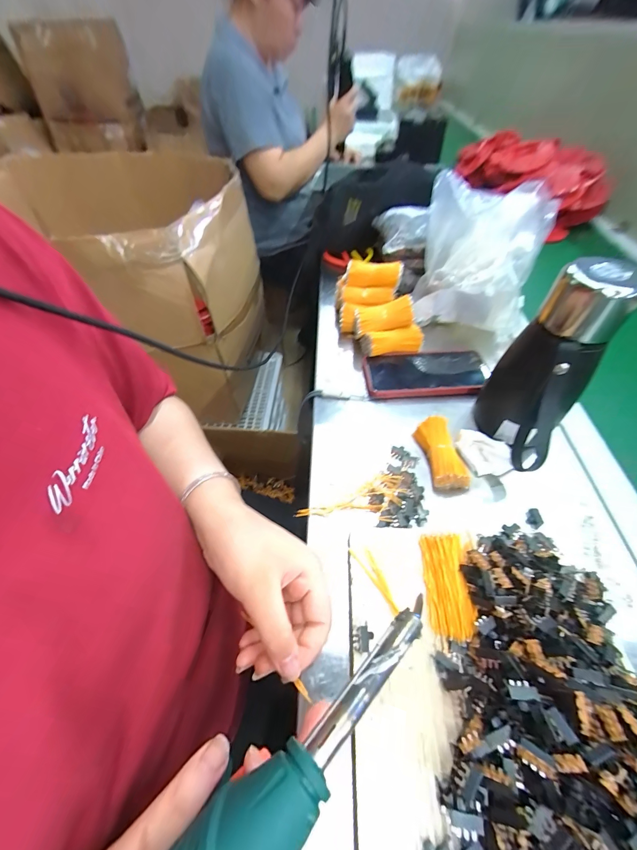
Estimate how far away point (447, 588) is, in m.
0.263
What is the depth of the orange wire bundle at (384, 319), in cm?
47.1
